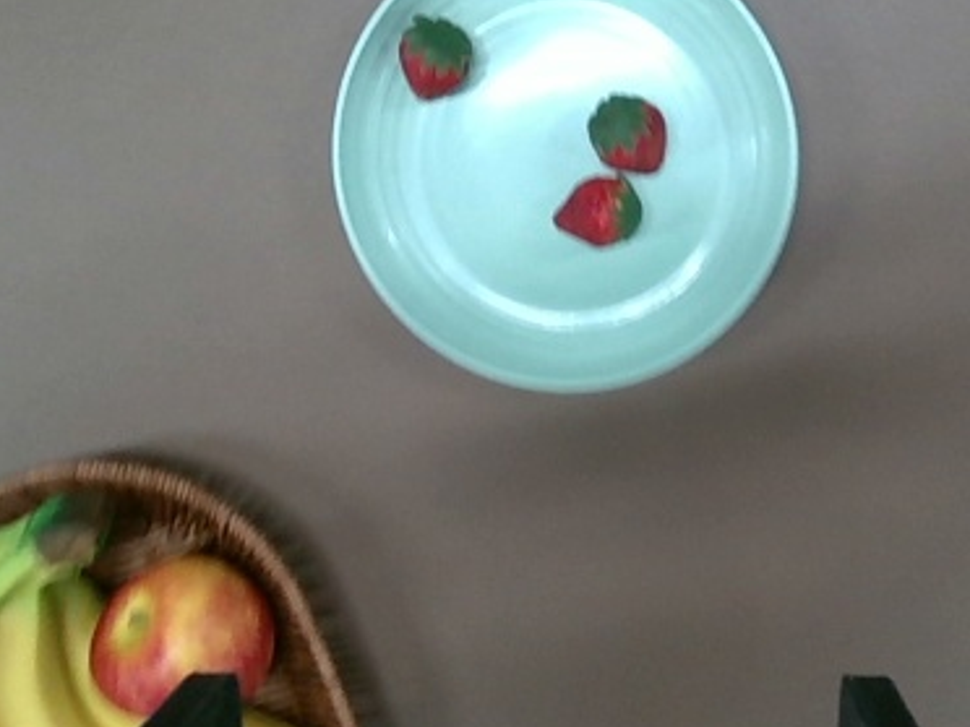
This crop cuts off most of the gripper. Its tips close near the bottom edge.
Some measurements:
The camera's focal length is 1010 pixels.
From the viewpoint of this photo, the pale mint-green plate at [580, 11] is 43.3 centimeters away.
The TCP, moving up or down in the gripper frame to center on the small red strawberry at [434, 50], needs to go 14.9 centimeters up.
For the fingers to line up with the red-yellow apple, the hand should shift 17.4 centimeters to the left.
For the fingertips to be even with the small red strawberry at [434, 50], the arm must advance 26.6 centimeters.
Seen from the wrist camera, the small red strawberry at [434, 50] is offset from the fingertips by 6.2 centimeters to the left.
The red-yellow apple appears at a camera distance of 44.5 centimeters.
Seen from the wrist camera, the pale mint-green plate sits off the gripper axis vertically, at 16.9 centimeters up.
